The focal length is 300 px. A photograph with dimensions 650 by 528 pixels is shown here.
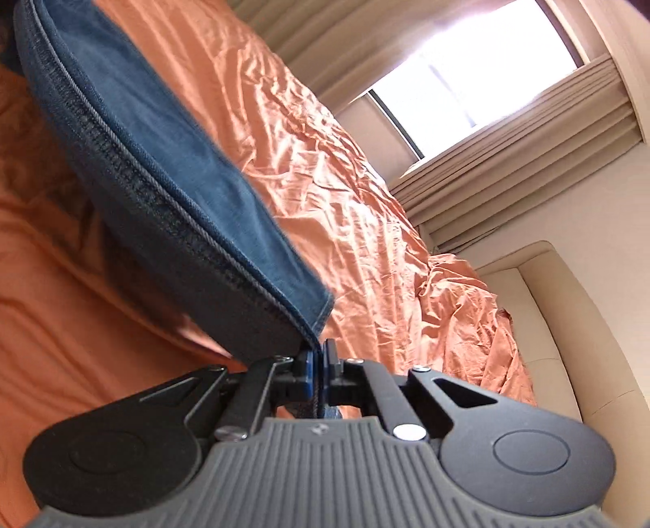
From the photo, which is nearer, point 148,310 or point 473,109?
point 148,310

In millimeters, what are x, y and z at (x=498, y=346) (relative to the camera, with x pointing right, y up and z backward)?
(498, -209, -727)

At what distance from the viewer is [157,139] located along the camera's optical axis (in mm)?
355

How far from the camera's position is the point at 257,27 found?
1403 millimetres

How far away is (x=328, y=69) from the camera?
1.503m

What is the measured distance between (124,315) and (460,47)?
84.88 inches

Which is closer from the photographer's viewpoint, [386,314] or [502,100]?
[386,314]

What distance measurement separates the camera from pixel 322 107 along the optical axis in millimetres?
1101

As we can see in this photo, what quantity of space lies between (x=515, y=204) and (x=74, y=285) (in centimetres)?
219.2

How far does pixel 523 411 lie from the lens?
55 mm

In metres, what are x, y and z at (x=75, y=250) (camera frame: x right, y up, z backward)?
(-0.214, 0.018, -0.202)

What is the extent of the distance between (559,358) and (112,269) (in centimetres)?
129.6

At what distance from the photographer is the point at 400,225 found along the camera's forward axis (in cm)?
109.8

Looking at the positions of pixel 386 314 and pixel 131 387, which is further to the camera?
pixel 386 314

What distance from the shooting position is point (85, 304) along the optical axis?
195 mm

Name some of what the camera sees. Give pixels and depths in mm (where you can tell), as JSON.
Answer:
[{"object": "bright window", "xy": [466, 73]}, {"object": "sheet", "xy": [349, 195], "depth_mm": 804}]

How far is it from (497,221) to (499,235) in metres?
0.105

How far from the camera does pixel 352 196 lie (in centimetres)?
83.6
